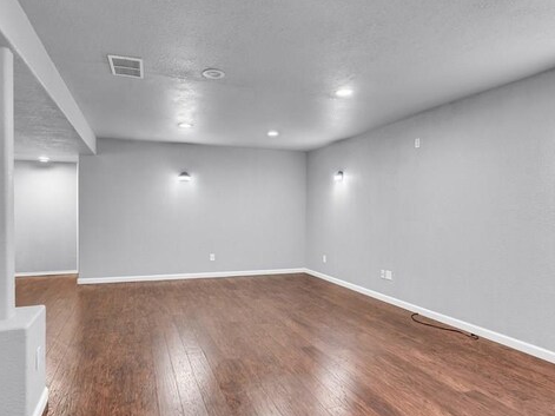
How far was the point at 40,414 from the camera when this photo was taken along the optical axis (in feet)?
7.48

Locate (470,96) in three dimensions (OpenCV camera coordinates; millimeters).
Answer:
(2104, -1214, 4122)

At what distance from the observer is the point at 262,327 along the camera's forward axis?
4.15 m

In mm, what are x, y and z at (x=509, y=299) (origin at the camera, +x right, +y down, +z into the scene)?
(2267, 902, 3640)

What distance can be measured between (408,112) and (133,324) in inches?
166

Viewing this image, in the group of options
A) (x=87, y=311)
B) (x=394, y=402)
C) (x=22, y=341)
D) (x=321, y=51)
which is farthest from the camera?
(x=87, y=311)

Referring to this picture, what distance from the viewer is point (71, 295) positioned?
5.63 metres

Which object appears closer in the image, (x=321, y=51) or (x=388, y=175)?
(x=321, y=51)

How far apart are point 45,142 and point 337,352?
4.76 m

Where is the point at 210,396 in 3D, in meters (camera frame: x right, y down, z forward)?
(-0.47, 1.33, 2.58)

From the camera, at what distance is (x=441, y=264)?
4455 mm

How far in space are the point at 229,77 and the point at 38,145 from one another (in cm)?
365

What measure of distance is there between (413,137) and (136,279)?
16.9 ft

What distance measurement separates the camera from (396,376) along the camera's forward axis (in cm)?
293

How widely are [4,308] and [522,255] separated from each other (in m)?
4.17

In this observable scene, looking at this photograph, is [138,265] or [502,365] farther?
[138,265]

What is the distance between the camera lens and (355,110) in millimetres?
4672

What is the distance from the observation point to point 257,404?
8.11 feet

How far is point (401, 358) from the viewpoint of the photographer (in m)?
3.29

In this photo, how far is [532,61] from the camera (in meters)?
3.20

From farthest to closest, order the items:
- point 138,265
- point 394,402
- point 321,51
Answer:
point 138,265
point 321,51
point 394,402

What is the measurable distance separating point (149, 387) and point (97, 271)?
14.3 feet
